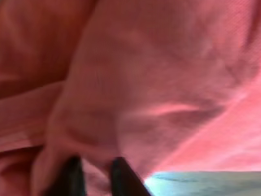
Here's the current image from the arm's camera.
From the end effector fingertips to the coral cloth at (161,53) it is 4.9 cm.
